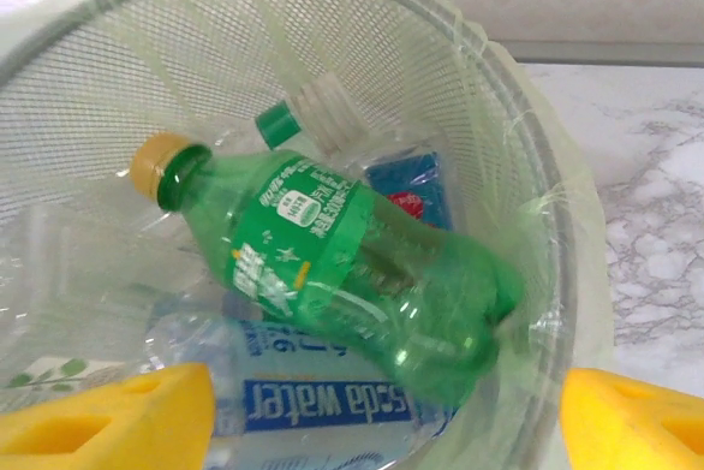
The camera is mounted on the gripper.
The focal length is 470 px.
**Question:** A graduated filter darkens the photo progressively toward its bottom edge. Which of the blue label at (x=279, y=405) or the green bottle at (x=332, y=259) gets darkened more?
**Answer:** The blue label.

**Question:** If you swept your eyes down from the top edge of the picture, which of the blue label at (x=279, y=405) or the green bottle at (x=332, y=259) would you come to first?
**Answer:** The green bottle.

